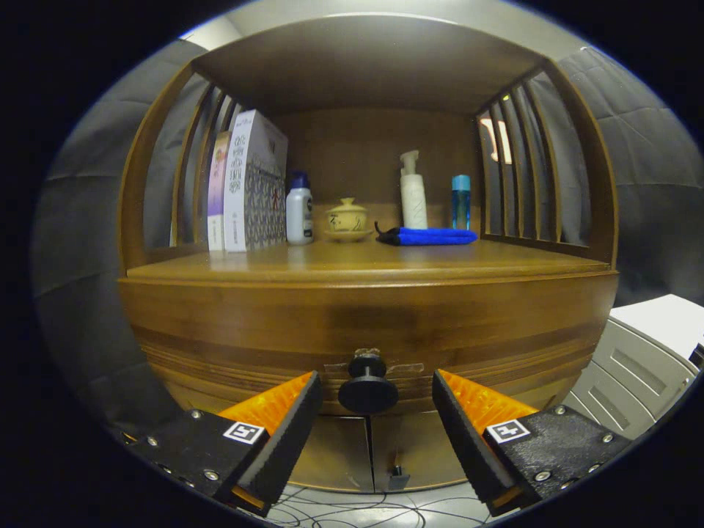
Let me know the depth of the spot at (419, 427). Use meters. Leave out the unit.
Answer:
0.17
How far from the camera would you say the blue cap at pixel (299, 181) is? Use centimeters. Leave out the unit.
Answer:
36
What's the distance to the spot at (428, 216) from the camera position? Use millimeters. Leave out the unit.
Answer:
488
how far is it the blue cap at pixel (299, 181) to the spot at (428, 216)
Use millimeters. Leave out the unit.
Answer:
281
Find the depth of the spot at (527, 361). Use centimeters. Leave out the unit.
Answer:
16
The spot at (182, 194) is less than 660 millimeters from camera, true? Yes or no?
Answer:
yes
